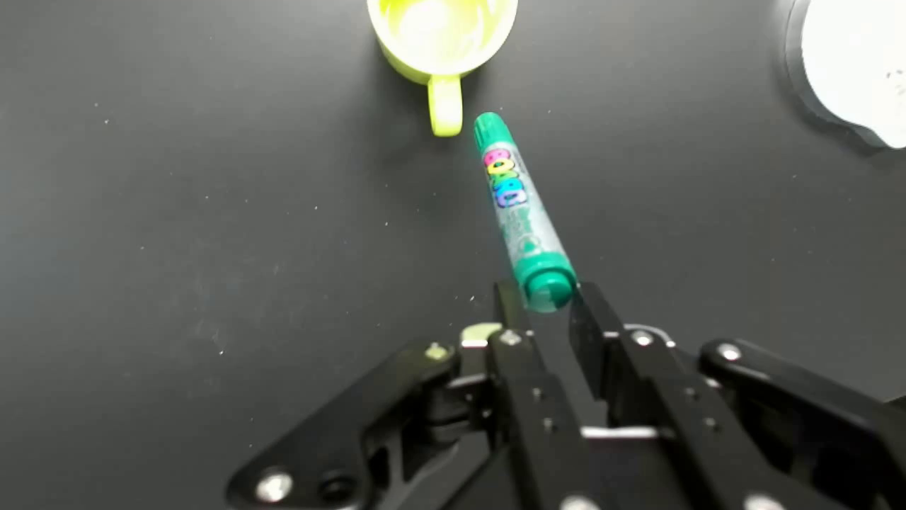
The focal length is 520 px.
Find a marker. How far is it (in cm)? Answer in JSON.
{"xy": [520, 206], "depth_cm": 19.6}
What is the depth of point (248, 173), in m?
0.40
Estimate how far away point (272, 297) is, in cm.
42.3
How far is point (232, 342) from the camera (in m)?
0.43
